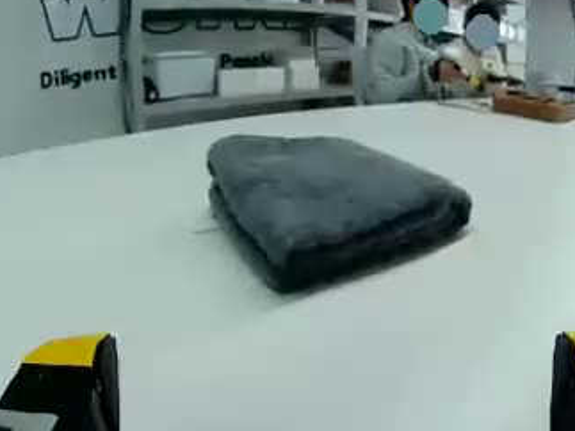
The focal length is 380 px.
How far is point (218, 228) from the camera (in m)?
0.33
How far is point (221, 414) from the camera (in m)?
0.14
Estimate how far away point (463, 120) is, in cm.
99.1
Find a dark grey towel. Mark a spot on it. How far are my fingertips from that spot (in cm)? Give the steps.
Where the fingertips would meet: pixel (324, 320), depth ≈ 12.4 cm
Dark grey towel: pixel (321, 209), depth ≈ 25.5 cm
Ahead = object depth − fingertip depth = 25.5 − 12.4 = 13.1 cm
Right of the fingertips ≈ -0.5 cm
Down from the fingertips ≈ -2.7 cm
Distance = √(ahead² + right² + down²) = √(13.1² + (-0.5)² + (-2.7)²) = 13.4 cm
